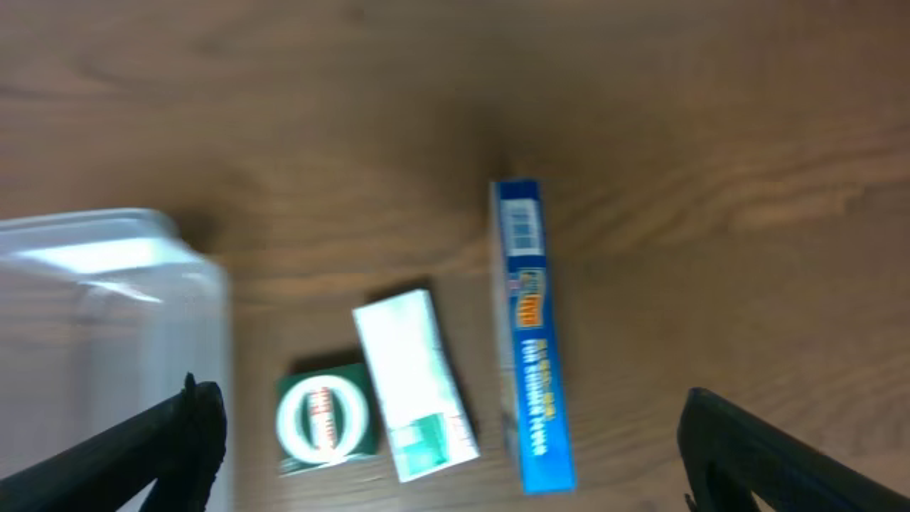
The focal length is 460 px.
If you read the photo like a line of Hebrew text, does the container at x=115, y=297 come after or before the middle?

After

Which side should I shove the container at x=115, y=297 from, right or left, so it slides out of the frame across the more distant side edge?

Left

